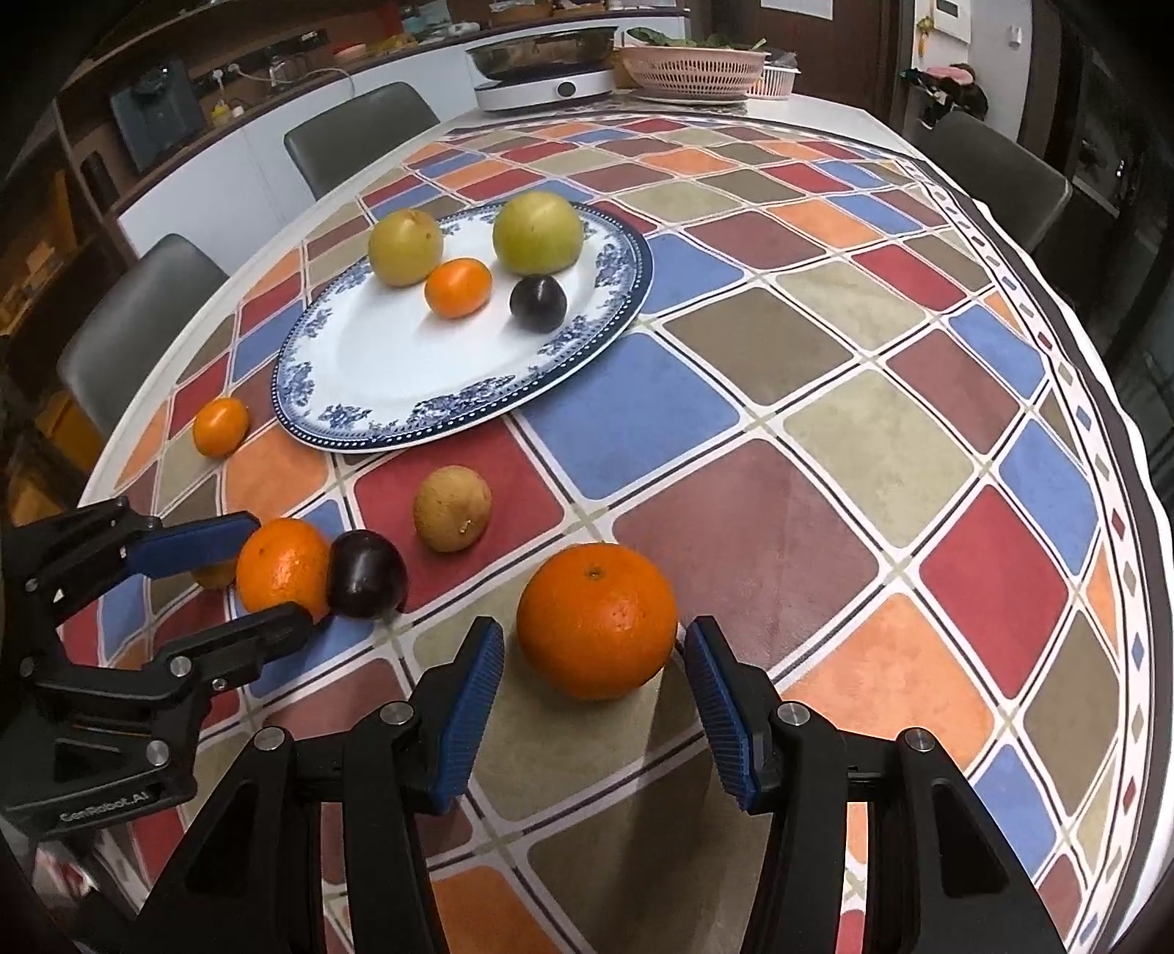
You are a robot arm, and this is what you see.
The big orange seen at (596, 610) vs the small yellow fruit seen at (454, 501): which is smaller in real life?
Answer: The small yellow fruit
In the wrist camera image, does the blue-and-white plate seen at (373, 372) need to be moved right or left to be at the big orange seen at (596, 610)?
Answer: Right
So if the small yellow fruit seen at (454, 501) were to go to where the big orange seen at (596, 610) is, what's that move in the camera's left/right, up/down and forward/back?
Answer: Right 0.043 meters, then down 0.025 meters, then back 0.034 meters
